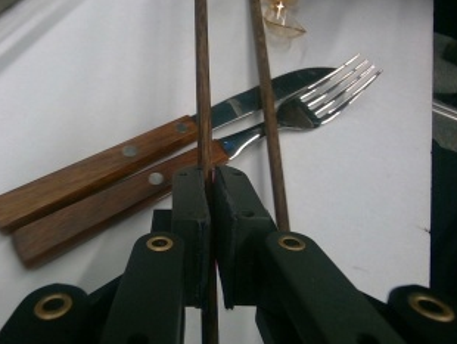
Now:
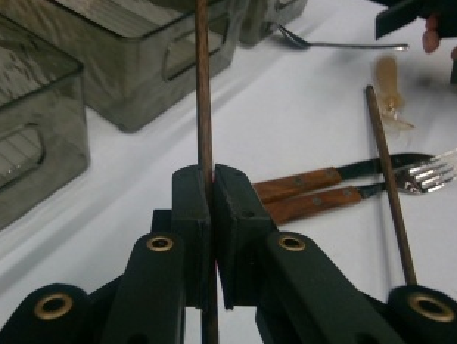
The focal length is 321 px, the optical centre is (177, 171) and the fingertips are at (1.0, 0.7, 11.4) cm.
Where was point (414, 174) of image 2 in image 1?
[306, 101]
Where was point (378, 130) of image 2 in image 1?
[259, 44]
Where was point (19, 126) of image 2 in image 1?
out of view
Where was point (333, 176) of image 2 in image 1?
[187, 130]
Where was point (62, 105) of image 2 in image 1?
out of view
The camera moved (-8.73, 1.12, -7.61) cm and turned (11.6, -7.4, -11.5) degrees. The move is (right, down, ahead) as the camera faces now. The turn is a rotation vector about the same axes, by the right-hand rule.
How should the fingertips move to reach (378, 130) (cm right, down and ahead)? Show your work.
Same point in image 1: (259, 44)
Lens distortion: small
Without the rotation = (259, 44) rotated by (-11.6, 7.4, 11.5) degrees = (317, 133)
Parallax in x = 317 - 378 = -61 px
Pixels from centre = 317 - 177 = 140 px
Depth = (focal length × move right - pixels from centre × move ahead) / parallax = (321 × (-8.73) - 140 × (-7.61)) / (-61) = (-2802.33 - (-1065.4)) / (-61) = -1736.93 / (-61) = 28.5 cm
Right of the camera = (x - centre x) × depth / focal length = (378 - 177) × 28.5 / 321 = 17.8 cm
Down from the camera = (y - centre y) × depth / focal length = (130 - 171) × 28.5 / 321 = -3.6 cm
From the fingertips = (right, down, depth) - fingertips = (17.8, -3.6, 28.5) - (1.0, 0.7, 11.4) = (16.8, -4.3, 17.1) cm
Between the fingers? no
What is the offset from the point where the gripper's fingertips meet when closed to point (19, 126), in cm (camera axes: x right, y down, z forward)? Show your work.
Same point in image 1: out of view, so can't triangulate
Estimated depth ≈ 15.1 cm
Right of the camera = (x - centre x) × depth / focal length = (19 - 177) × 15.1 / 321 = -7.4 cm
Down from the camera = (y - centre y) × depth / focal length = (126 - 171) × 15.1 / 321 = -2.1 cm
From the fingertips = (right, down, depth) - fingertips = (-7.4, -2.1, 15.1) - (1.0, 0.7, 11.4) = (-8.4, -2.8, 3.7) cm
Between the fingers? no
